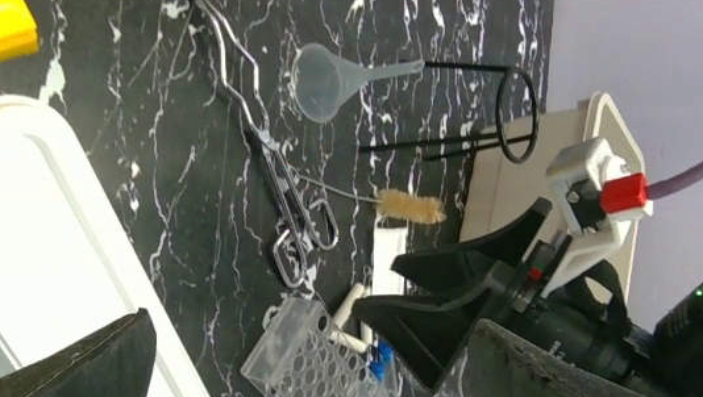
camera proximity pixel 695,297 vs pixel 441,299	pixel 695,297
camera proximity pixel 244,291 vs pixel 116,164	pixel 116,164
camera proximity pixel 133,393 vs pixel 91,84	pixel 133,393
